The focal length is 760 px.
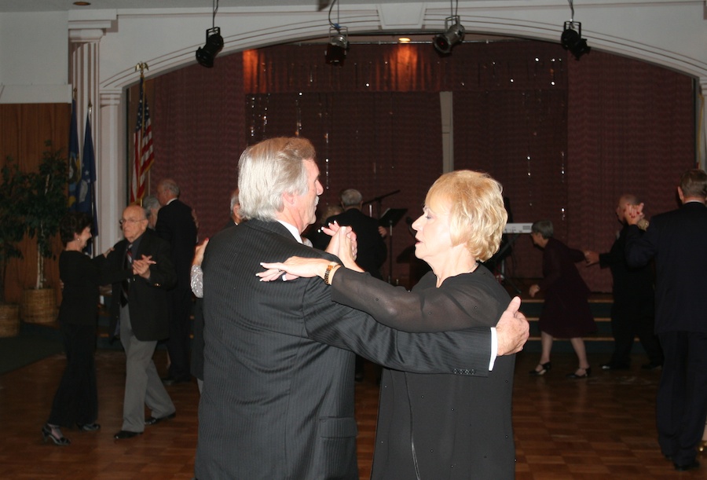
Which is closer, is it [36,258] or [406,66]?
[36,258]

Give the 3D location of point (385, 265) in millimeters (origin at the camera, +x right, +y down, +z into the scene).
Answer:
(502, 409, 11953)

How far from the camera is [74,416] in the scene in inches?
191

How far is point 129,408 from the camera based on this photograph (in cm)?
483

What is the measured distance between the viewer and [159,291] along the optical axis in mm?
4805

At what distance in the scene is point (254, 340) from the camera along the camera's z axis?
1684mm

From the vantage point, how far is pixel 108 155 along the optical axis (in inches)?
356

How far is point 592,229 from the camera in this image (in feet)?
35.0

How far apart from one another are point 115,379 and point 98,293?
2070mm

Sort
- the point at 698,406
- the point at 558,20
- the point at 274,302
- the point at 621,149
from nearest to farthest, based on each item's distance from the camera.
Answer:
the point at 274,302, the point at 698,406, the point at 558,20, the point at 621,149

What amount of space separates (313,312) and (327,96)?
10565 mm

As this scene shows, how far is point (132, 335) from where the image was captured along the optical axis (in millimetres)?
4871

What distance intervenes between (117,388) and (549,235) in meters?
4.01

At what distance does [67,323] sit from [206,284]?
3313 millimetres

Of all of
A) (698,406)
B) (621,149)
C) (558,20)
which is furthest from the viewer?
(621,149)

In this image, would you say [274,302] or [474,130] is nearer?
[274,302]

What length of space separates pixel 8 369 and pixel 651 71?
8.89 m

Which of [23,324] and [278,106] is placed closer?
[23,324]

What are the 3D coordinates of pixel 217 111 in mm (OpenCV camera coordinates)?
(-2000, -1901, 11172)

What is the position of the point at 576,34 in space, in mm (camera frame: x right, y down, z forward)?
(2329, -2144, 7918)

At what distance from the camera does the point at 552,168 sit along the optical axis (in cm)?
1172

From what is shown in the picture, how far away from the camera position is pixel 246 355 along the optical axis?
169 cm

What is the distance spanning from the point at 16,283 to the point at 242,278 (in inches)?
324
